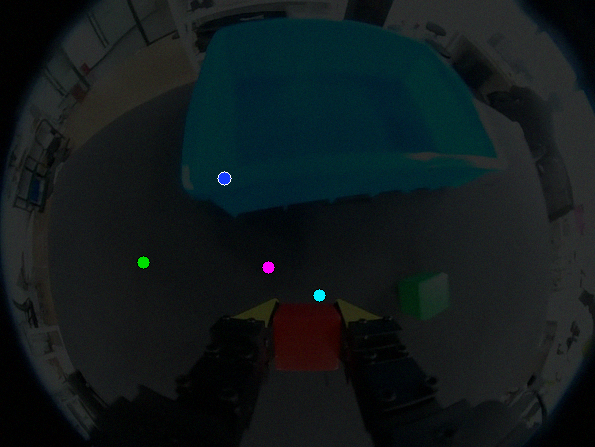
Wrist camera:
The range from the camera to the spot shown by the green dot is 13 cm.
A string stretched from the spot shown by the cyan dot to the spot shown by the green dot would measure 15 cm.
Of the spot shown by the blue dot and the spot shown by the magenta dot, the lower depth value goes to the spot shown by the blue dot.
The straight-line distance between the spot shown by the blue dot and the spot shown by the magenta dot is 8 cm.
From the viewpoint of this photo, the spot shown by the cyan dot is 13 cm away.
